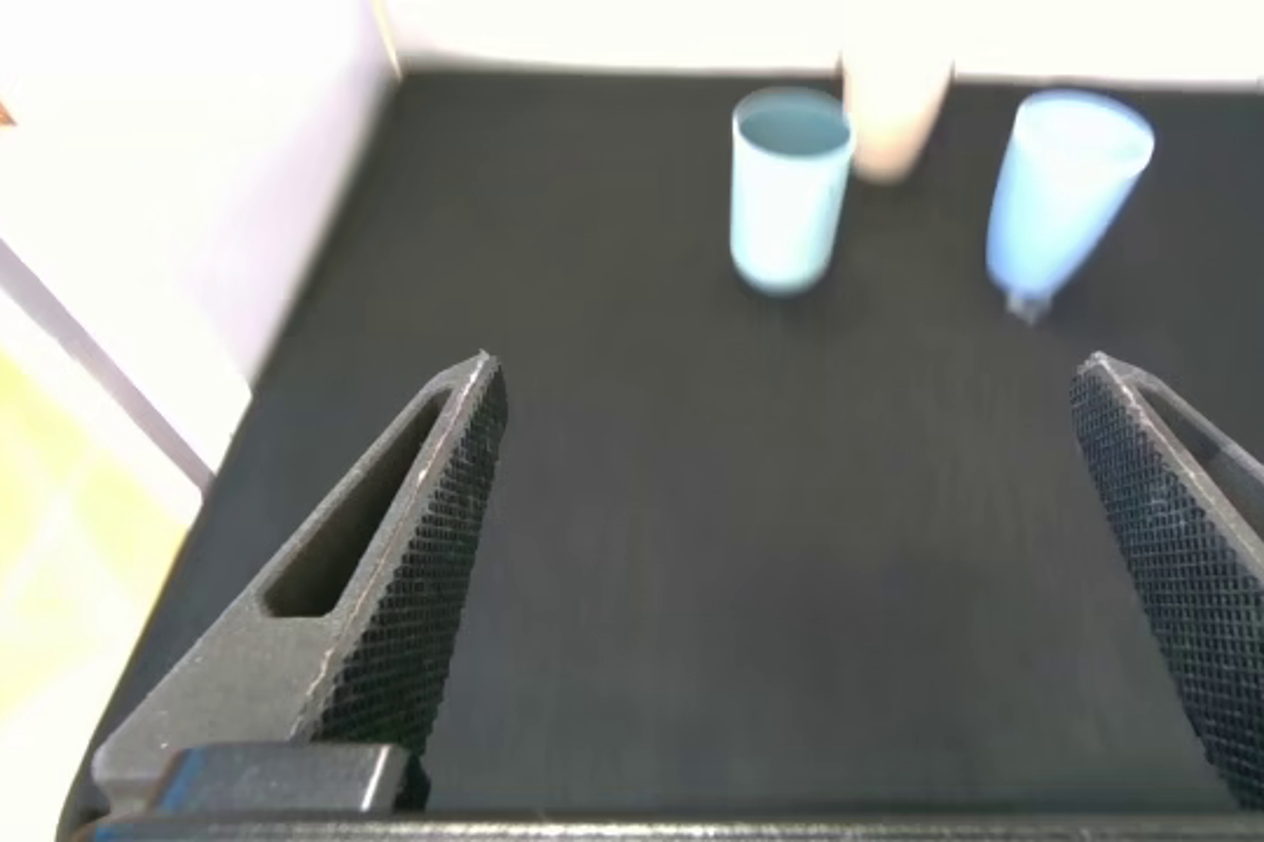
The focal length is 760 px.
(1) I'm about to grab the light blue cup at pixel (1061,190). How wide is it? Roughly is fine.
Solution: Around 69 mm.
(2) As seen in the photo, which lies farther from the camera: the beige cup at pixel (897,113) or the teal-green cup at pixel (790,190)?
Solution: The beige cup.
